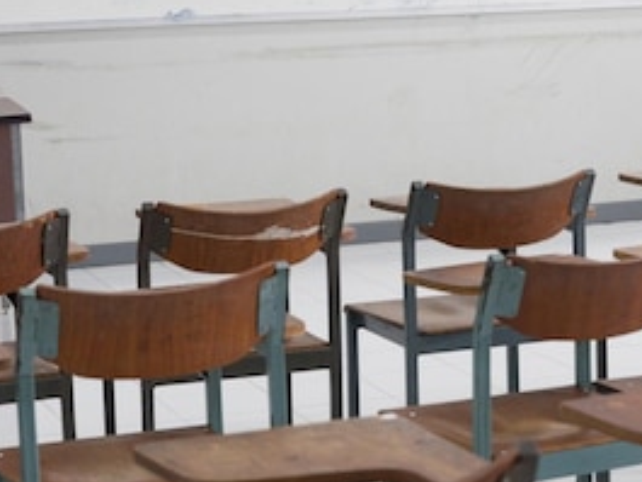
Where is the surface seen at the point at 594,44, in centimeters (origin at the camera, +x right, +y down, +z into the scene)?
(127, -91, 922)

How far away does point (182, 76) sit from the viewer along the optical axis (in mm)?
8603

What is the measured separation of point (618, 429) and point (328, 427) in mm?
436

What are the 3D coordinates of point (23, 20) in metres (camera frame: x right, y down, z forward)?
(-1.22, -0.91, 8.31)

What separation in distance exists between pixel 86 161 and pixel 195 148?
472mm

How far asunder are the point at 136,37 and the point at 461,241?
13.0 feet

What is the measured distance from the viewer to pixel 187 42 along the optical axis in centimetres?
858

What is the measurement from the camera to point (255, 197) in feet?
29.0

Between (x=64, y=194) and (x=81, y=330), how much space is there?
5.25 m

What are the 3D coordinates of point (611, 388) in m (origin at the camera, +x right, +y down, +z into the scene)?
(0.58, 0.29, 3.96)

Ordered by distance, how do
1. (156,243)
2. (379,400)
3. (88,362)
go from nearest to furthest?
(88,362), (156,243), (379,400)

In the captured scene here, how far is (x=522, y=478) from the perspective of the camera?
228 centimetres

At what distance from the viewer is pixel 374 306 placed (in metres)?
4.71

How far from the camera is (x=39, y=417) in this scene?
5.88m

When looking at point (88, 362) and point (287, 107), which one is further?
point (287, 107)

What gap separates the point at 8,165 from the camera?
23.5ft

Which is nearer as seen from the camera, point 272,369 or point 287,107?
point 272,369

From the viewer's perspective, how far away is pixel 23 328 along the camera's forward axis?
3.31 metres

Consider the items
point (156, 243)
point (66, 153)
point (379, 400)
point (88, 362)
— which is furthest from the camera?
point (66, 153)

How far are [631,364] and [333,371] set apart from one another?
1.91 metres

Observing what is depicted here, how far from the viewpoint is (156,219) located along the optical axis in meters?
4.60

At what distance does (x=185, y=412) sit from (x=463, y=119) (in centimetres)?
359

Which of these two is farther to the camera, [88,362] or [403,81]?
[403,81]
